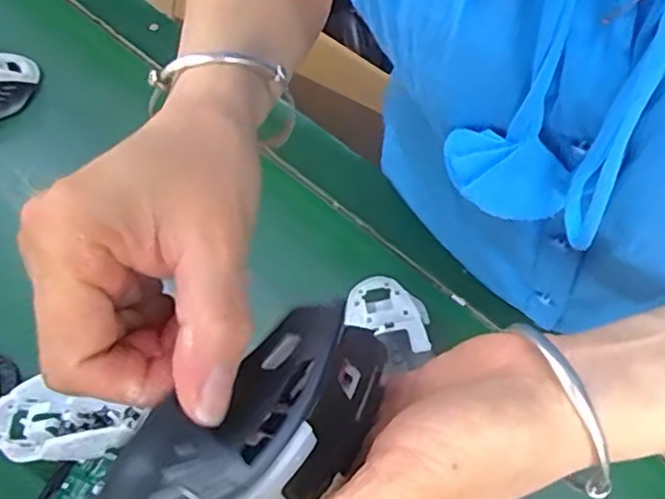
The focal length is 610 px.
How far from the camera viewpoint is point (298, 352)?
202mm

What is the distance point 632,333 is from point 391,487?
0.349ft

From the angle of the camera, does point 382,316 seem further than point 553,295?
Yes

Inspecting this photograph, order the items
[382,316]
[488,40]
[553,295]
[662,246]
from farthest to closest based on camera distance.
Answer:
[382,316] → [553,295] → [662,246] → [488,40]

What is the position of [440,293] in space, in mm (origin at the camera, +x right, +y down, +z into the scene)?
(92, 37, 509)

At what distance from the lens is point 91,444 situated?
45.3cm

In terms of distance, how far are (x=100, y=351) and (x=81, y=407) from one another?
0.337m

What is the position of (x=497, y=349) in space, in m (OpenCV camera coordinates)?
(0.060, 0.036, 0.217)

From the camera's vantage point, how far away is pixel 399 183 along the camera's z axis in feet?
1.730

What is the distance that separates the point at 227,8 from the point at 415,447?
0.665 feet

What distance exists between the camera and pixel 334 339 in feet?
0.670

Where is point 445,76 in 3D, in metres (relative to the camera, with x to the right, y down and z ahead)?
(0.044, -0.066, 0.231)

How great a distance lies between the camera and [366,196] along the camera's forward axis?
1.774 feet

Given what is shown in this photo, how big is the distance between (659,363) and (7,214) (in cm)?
57.1

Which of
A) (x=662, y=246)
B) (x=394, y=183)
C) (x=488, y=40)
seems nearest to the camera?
(x=488, y=40)

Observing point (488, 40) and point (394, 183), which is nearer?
point (488, 40)

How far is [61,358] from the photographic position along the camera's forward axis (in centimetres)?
17.6

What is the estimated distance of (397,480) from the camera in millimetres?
175

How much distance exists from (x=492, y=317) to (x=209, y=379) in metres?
0.350

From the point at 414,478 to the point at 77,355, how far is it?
0.100 meters

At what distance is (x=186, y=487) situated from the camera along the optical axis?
0.178 m

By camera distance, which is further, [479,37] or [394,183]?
[394,183]

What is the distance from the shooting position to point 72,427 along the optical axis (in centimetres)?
47.6
